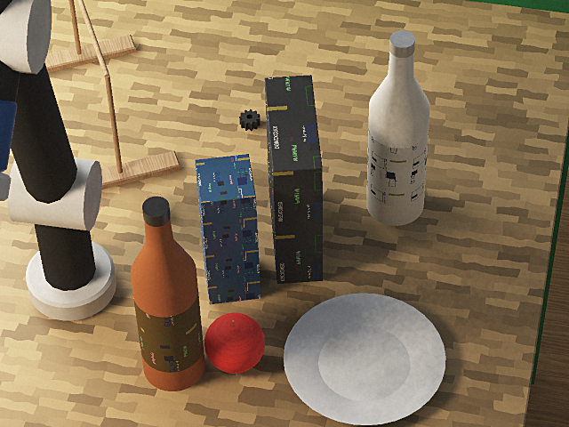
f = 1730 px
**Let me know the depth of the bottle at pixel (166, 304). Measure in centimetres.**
~198 centimetres

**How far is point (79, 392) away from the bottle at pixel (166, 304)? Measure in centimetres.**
~21 centimetres

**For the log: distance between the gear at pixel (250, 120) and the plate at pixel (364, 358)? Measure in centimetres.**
~42 centimetres

